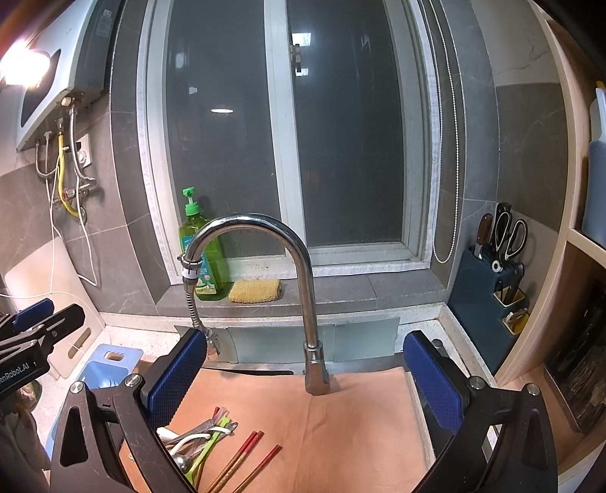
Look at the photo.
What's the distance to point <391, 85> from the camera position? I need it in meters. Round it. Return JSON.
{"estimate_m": 0.45}
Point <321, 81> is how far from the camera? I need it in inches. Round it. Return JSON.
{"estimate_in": 17}
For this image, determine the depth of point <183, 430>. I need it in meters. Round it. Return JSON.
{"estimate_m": 0.30}
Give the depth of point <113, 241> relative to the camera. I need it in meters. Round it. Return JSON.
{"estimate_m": 0.47}
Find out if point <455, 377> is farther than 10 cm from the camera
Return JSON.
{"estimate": false}
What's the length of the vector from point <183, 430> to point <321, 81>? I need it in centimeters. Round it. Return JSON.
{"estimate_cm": 79}
